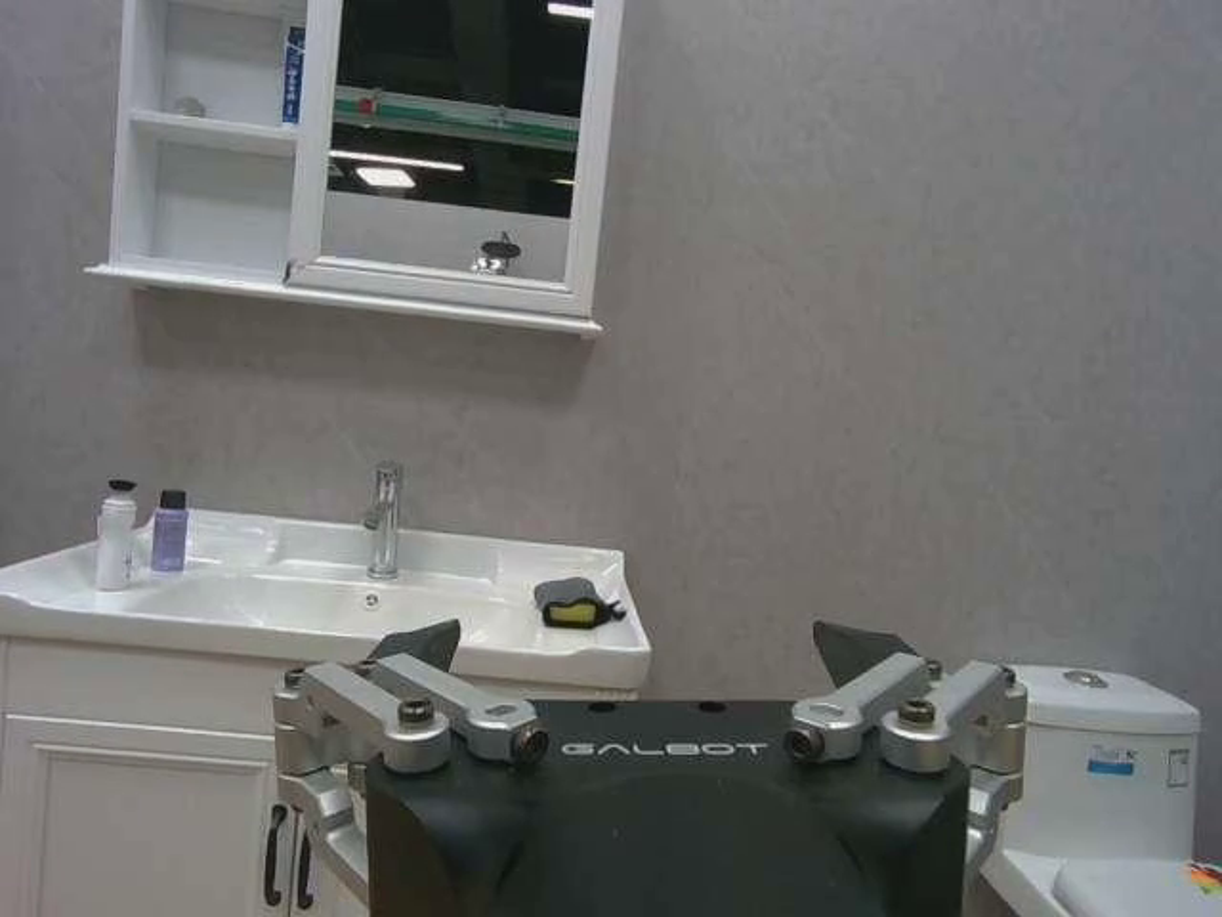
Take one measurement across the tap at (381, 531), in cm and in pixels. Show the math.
Physical size ≈ 19.1 cm
Opposite edges: (379, 578), (384, 463)
Size in pixels = √((384 − 379)² + (578 − 463)²) = 115 px
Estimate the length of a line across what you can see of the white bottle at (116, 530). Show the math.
Physical size ≈ 14.7 cm
Opposite edges: (114, 590), (118, 481)
Size in pixels = √((118 − 114)² + (590 − 481)²) = 109 px
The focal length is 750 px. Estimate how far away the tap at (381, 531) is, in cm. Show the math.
Distance = focal length × physical size / size in pixels = 750 × 19.1 / 115 = 124.6 cm
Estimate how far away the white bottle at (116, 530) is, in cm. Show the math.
Distance = focal length × physical size / size in pixels = 750 × 14.7 / 109 = 101.1 cm
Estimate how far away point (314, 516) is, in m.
1.283
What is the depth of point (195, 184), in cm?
121.7
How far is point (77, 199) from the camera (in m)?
1.220
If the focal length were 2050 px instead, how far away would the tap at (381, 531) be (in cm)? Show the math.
Distance = focal length × physical size / size in pixels = 2050 × 19.1 / 115 = 340.5 cm
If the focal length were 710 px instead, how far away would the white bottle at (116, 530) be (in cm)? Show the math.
Distance = focal length × physical size / size in pixels = 710 × 14.7 / 109 = 95.8 cm
